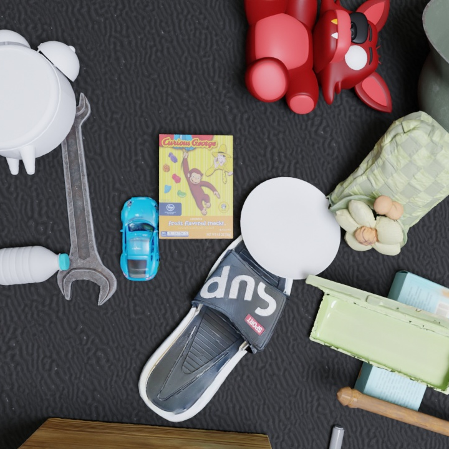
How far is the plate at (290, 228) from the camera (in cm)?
72.6
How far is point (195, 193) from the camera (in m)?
0.694
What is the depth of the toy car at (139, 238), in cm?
70.7
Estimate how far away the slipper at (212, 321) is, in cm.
70.2
